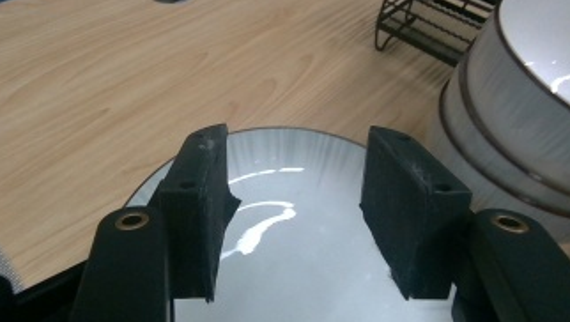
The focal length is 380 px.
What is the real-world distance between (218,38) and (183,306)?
0.24 metres

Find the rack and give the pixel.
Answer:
(452, 0)

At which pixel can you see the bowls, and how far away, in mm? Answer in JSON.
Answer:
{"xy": [547, 101], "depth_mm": 152}

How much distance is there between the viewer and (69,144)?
25.3cm

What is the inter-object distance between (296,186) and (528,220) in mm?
164

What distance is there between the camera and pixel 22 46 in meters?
0.31

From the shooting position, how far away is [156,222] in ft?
0.23

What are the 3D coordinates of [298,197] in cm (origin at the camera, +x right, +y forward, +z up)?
(0.7, 23.1, -2.1)

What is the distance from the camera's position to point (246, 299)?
0.20 m

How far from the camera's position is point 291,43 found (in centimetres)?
34.8

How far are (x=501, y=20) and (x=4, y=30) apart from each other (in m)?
0.38

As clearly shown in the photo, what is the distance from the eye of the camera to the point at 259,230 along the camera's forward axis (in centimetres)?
21.8

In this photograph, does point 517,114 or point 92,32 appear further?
point 92,32

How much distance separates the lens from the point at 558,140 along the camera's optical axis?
0.16 m

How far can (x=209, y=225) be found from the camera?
0.263ft

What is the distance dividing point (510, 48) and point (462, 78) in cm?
3.7

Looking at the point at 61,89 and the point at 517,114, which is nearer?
the point at 517,114

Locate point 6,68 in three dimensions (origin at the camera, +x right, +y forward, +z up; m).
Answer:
(-0.224, 0.290, 0.074)

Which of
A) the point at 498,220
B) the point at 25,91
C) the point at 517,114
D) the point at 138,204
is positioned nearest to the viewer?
the point at 498,220
